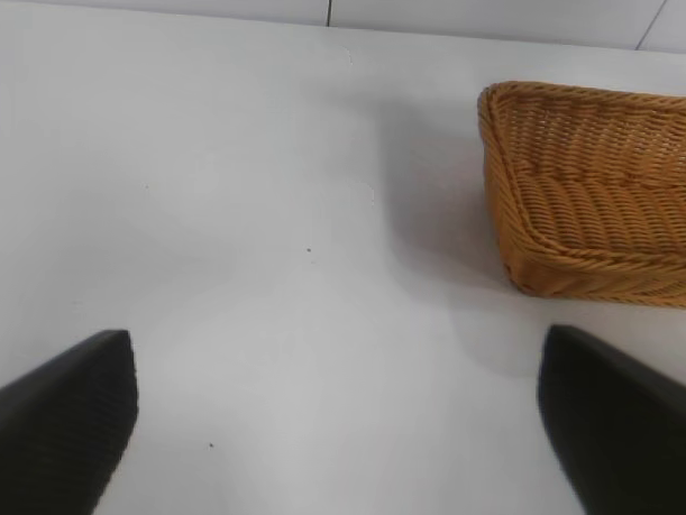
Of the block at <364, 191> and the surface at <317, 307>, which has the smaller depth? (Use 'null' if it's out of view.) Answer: null
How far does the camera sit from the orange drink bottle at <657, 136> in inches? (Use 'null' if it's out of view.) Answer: null
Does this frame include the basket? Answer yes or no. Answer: Yes.
